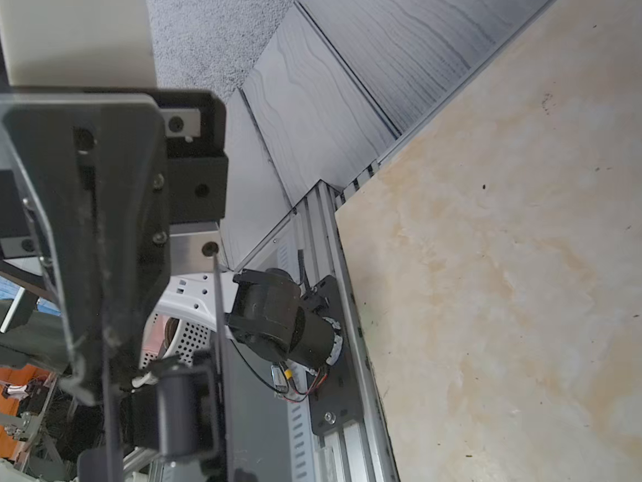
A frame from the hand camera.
1. Distance from camera to the point at (482, 129) minus distance to the point at (575, 184): what is it?
97mm
2. Can you tell how far the point at (106, 290) is from the camera?
78mm
3. the depth at the point at (280, 406)?
492mm
4. Guess how far the point at (440, 257) is from the lens.
427mm
5. Which has the larger depth value, the point at (616, 413) or the point at (278, 343)?
the point at (278, 343)
6. dist the point at (440, 257) to the point at (575, 184)?
118mm
